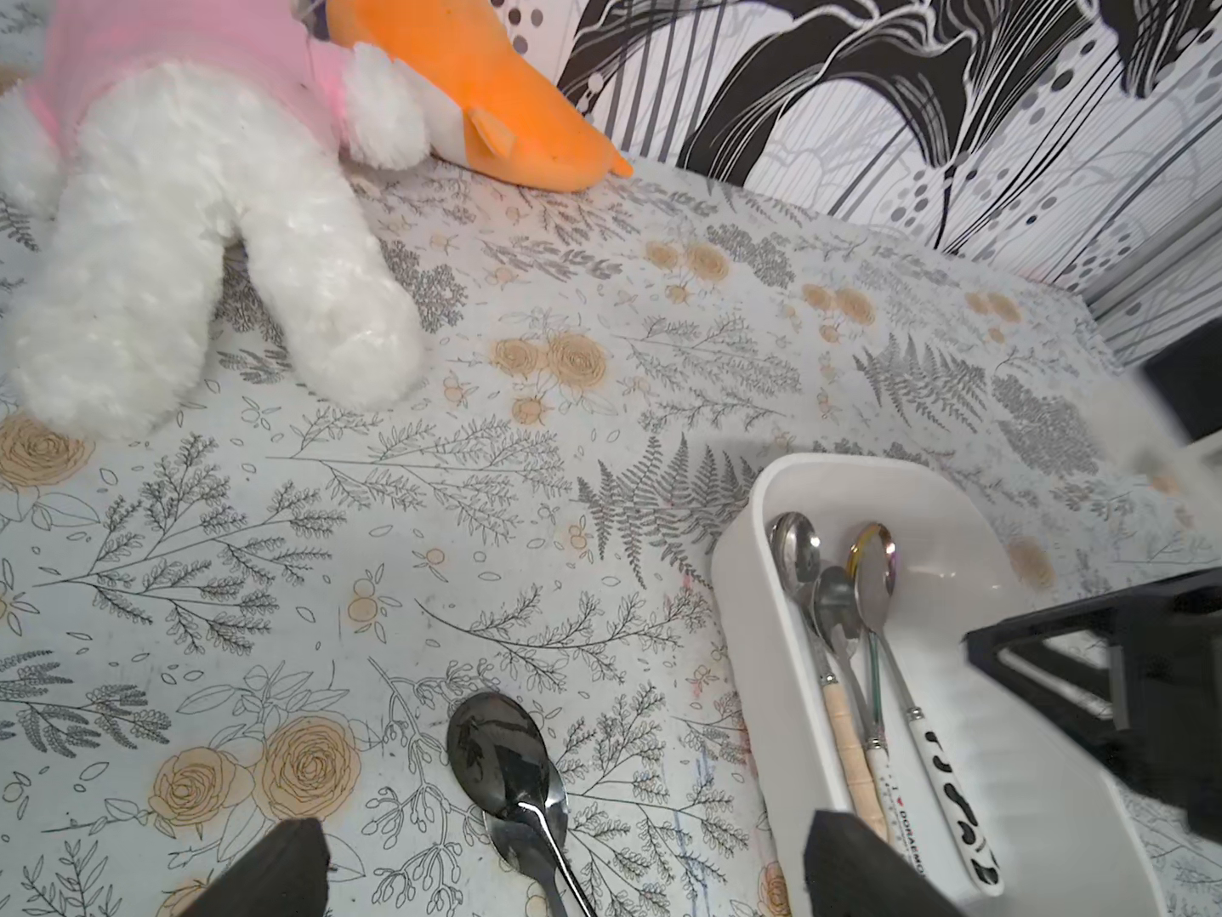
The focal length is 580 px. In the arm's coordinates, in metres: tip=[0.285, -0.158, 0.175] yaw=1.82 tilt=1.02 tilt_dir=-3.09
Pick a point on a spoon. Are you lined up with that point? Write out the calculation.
Spoon: at (505, 771)
Where the gripper would land, going straight down: (431, 856)
Offset right in the picture ≈ 0.027 m
Offset up in the picture ≈ 0.029 m
Picture right, in the arm's axes = (cos(yaw), sin(yaw)) = (cos(1.82), sin(1.82)) = (-0.247, 0.969)
Picture up, in the arm's axes = (-sin(yaw), cos(yaw)) = (-0.969, -0.247)
Move = offset right * picture right + offset up * picture up = 0.027 * (-0.247, 0.969) + 0.029 * (-0.969, -0.247) = (-0.035, 0.019) m
Goal = tip + move = (0.285, -0.158) + (-0.035, 0.019) = (0.250, -0.139) m
Length of the move = sqrt((-0.035)^2 + 0.019^2) = 0.040 m
Lined up (within 0.02 m)? 0.040 >= 0.02, so no
